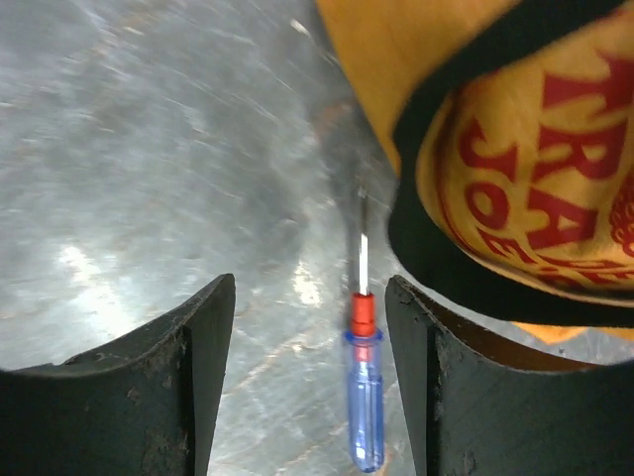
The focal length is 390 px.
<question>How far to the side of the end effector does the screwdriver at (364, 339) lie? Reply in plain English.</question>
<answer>Centering the tool tip on the screwdriver at (364, 339) calls for a sideways translation of 31 millimeters right.</answer>
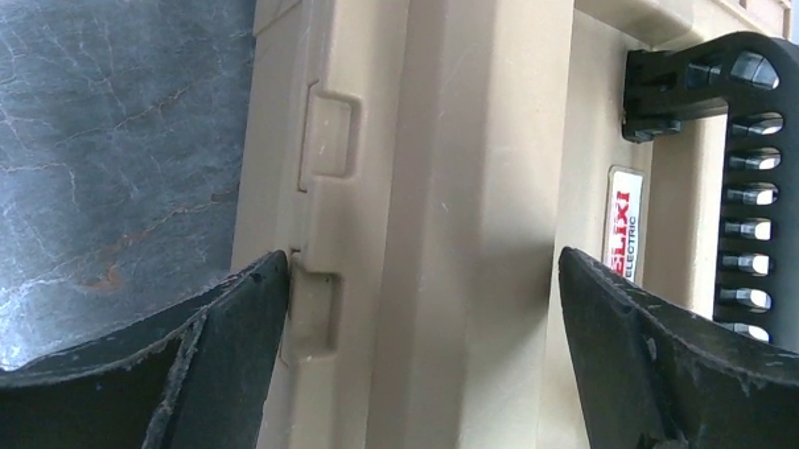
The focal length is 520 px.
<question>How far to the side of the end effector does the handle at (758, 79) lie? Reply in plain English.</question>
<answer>Centering the tool tip on the handle at (758, 79) calls for a sideways translation of 100 millimeters right.</answer>
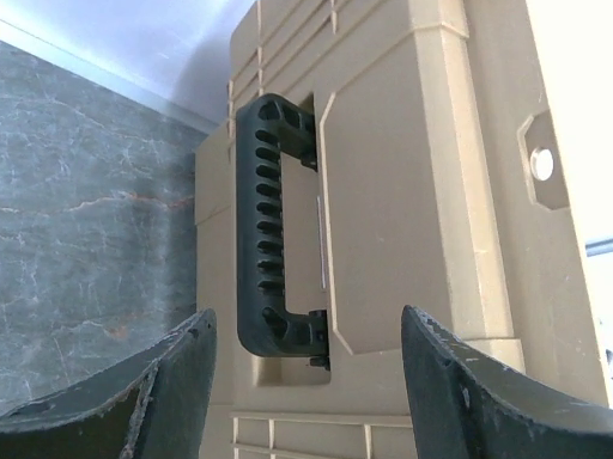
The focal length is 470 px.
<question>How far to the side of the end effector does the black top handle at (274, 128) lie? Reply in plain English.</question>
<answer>Centering the tool tip on the black top handle at (274, 128) calls for a sideways translation of 19 millimeters left.</answer>
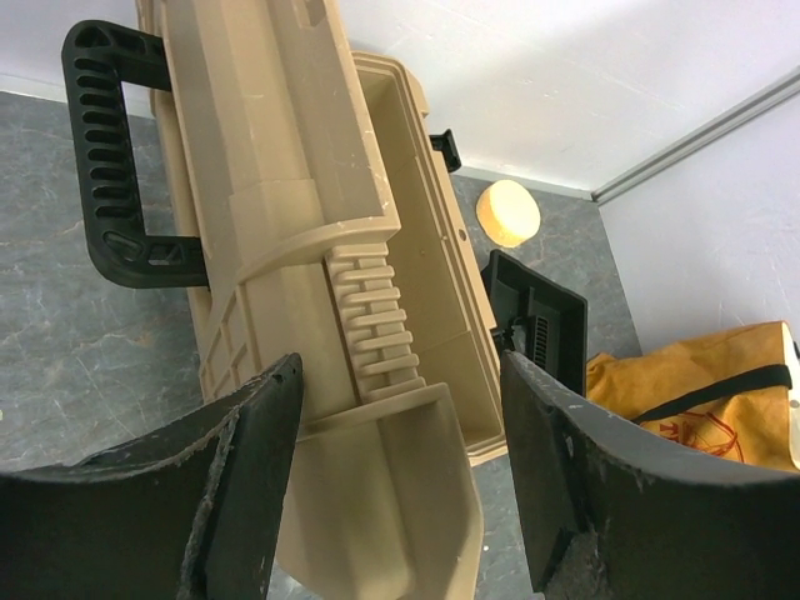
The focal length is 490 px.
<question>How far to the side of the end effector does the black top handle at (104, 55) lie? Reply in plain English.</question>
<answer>Centering the tool tip on the black top handle at (104, 55) calls for a sideways translation of 148 millimeters left.</answer>
